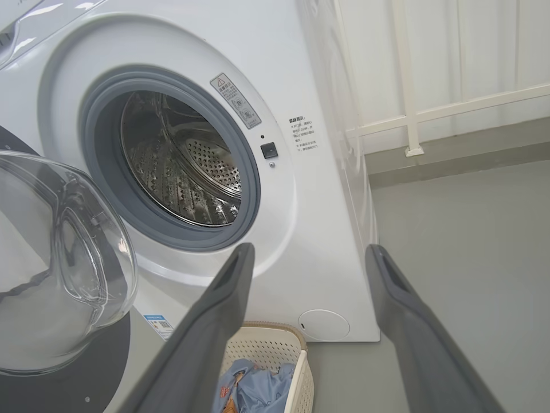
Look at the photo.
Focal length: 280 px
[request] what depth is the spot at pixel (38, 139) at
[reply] Approx. 21.3 in
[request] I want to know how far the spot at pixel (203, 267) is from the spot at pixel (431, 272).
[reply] Approx. 22.6 in
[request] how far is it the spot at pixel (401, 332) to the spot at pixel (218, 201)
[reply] Approx. 34.2 in
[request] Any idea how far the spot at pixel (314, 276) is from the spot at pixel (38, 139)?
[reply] Approx. 21.8 in
